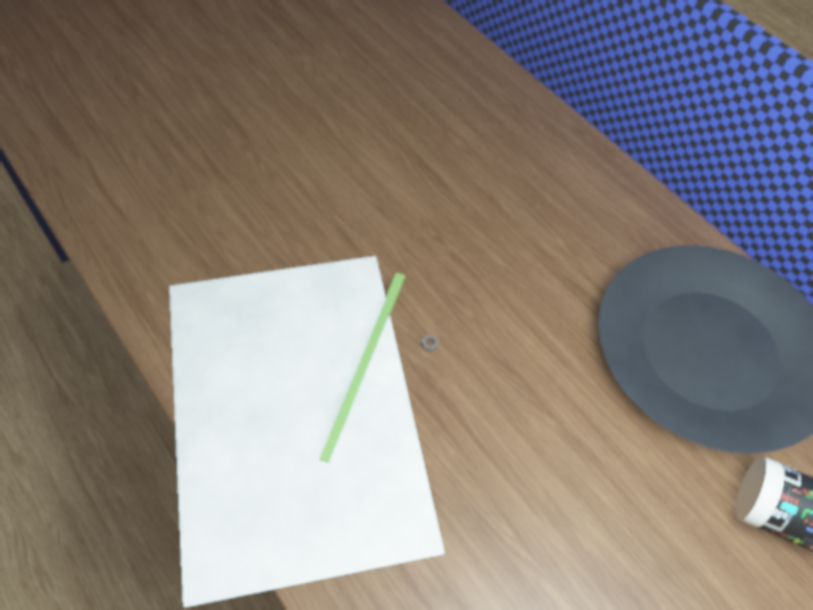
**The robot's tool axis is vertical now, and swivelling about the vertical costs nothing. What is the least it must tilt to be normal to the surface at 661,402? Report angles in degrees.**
approx. 20°

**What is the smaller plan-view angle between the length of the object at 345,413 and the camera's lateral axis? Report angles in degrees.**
approx. 72°

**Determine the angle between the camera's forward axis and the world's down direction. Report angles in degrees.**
approx. 33°

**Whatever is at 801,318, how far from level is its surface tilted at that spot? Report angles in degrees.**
approx. 21°

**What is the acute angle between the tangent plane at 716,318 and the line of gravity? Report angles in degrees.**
approx. 90°

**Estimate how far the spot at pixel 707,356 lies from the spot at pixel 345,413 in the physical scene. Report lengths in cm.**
approx. 40.4 centimeters

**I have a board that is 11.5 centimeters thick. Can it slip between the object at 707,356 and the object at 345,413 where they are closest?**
yes

